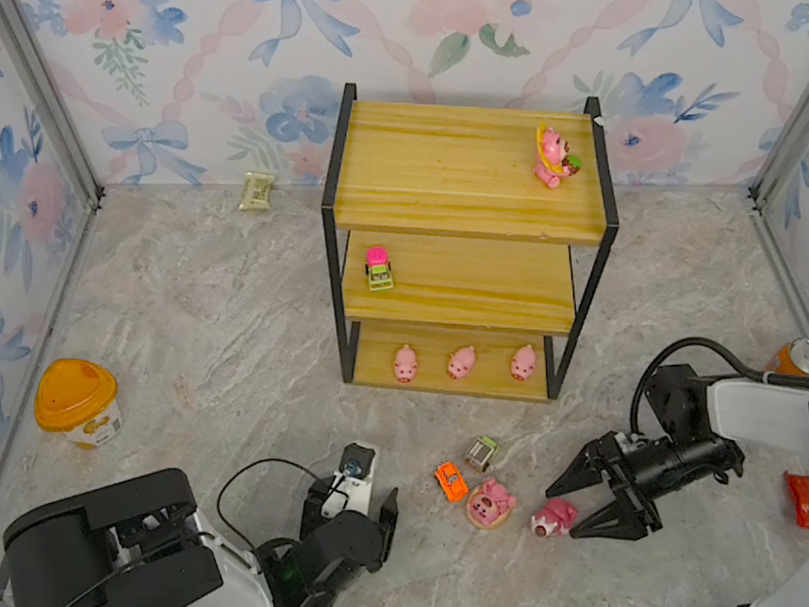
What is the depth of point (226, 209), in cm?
120.0
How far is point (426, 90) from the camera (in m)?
1.109
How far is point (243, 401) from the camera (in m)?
0.974
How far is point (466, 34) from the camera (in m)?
1.035
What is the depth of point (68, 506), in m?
0.483
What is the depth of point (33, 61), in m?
1.032
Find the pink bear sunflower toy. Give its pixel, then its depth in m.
(554, 162), 0.724 m
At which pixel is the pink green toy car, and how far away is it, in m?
(379, 268), 0.860 m
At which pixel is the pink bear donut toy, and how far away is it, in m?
(488, 505), 0.855 m
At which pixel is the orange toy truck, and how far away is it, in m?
(454, 487), 0.881 m
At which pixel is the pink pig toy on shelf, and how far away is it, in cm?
(523, 365), 97.6 cm
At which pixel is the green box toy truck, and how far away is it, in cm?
(485, 448), 89.9 cm
